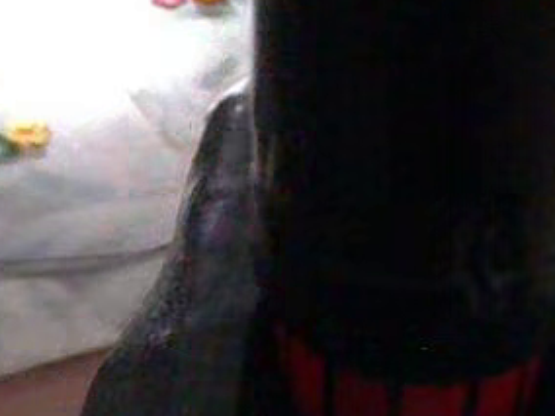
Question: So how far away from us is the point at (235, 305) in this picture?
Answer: 6.4 cm.

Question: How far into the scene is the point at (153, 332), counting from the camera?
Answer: 6.5 cm.

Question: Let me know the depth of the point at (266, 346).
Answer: 6.3 cm.

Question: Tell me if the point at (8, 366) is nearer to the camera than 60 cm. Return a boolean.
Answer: False

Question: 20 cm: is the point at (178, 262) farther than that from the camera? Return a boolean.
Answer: False

